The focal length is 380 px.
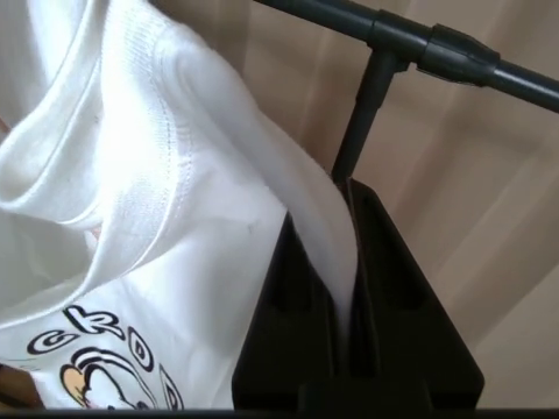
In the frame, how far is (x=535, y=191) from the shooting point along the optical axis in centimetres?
51.5

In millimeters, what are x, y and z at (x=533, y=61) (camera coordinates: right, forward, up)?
(313, 436, 183)

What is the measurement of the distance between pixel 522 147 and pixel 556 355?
18.29 inches

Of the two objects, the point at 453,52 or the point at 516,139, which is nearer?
the point at 453,52

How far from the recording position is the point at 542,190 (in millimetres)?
510

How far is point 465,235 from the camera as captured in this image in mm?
620

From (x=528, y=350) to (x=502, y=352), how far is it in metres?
0.049

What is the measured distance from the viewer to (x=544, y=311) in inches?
25.22

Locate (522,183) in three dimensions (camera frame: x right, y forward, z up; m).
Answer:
(0.353, 0.517, 0.038)

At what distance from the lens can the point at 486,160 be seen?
1.710ft

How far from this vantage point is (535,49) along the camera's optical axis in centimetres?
42.8

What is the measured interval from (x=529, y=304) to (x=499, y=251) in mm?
133

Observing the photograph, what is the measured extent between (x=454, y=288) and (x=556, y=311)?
172 mm

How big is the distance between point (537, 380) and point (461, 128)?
596 mm

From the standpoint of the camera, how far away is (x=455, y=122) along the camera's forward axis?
50.8cm

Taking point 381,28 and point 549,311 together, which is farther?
point 549,311

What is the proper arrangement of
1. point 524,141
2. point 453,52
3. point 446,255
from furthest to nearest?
point 446,255 > point 524,141 > point 453,52

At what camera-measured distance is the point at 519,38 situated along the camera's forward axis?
0.430 m

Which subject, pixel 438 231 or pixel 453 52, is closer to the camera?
pixel 453 52

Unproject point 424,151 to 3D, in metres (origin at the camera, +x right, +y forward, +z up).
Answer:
(0.221, 0.555, 0.087)

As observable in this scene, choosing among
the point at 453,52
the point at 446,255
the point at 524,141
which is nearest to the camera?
the point at 453,52

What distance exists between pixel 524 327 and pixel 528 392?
0.214 metres

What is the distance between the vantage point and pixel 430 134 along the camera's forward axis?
535 millimetres
